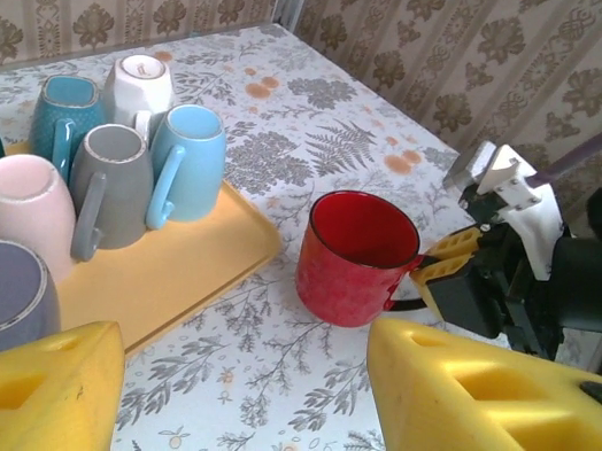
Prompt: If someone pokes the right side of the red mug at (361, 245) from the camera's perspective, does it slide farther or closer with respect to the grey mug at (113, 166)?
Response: Closer

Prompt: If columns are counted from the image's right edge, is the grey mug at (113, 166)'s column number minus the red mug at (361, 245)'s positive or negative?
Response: Positive

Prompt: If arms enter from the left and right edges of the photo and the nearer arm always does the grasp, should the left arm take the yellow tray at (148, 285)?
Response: Yes

